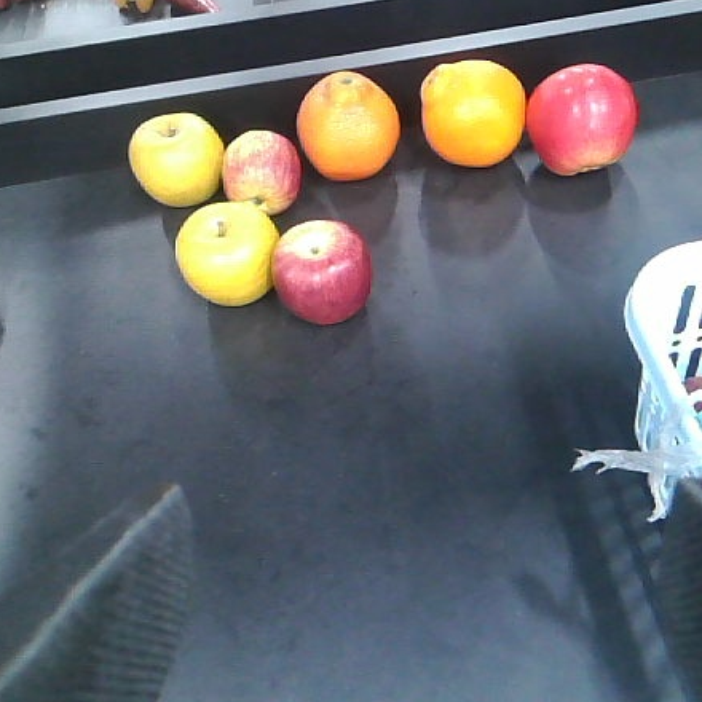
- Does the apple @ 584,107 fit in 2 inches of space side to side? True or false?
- false
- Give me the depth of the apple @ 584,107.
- 65.5 centimetres
